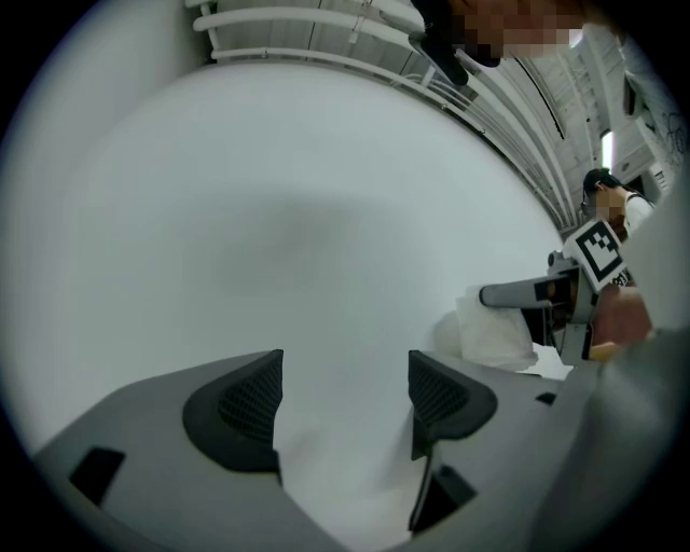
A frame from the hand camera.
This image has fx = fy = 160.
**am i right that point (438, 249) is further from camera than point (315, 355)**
Yes

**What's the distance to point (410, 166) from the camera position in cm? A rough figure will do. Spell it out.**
Thirty centimetres

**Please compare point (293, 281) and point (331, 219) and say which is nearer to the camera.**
Point (293, 281)

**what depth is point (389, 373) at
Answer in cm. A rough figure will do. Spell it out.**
Seventeen centimetres

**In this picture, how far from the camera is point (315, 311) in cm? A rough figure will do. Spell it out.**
Seventeen centimetres

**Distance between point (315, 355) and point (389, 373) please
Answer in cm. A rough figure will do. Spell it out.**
Nine centimetres

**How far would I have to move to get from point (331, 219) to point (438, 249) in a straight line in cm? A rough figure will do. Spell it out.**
Eighteen centimetres

